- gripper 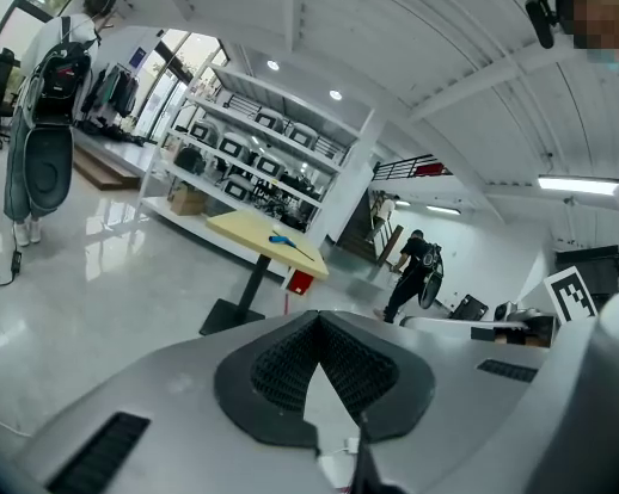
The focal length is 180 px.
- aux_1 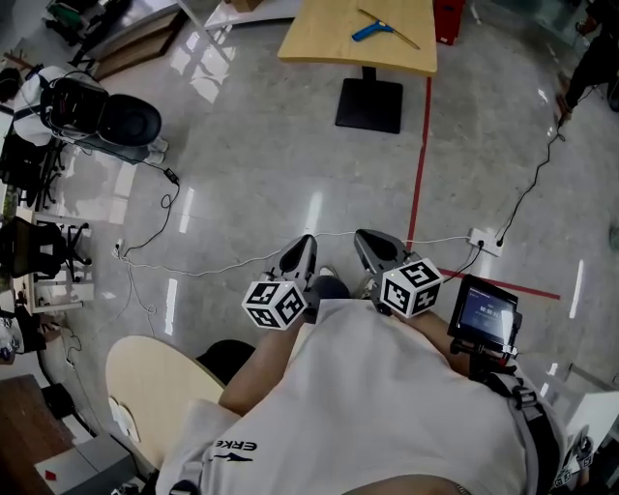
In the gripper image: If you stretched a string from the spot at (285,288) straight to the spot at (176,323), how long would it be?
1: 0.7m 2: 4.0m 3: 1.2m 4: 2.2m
3
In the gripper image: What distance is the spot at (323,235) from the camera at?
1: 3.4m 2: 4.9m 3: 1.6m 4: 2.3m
4
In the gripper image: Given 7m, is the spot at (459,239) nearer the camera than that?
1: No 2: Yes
2
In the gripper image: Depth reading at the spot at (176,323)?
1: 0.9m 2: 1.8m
1
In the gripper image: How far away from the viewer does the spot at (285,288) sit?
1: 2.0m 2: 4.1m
1
